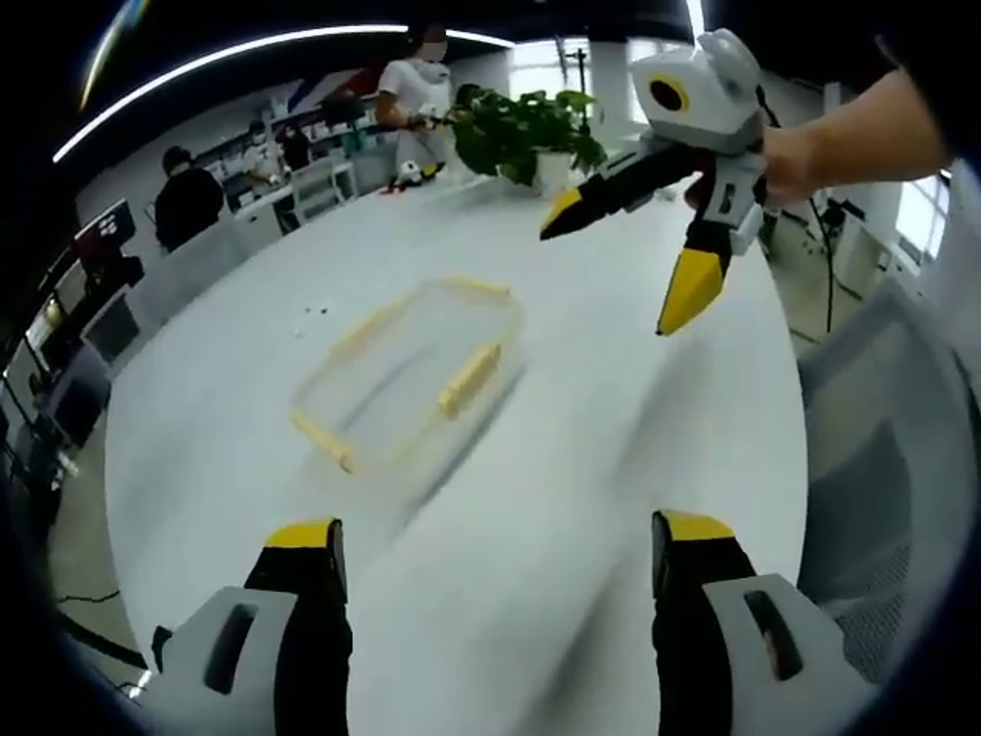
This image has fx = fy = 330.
How wide must the gripper open to fit around the container @ [400, 397]? In inches, please. Round it. Digits only. 5
For my depth test, please say which of the potted plant and the container @ [400, 397] is the farther object. potted plant
Please give distance of the container @ [400, 397] from the potted plant @ [529, 138]. In inches, please. Round it. Digits only. 24
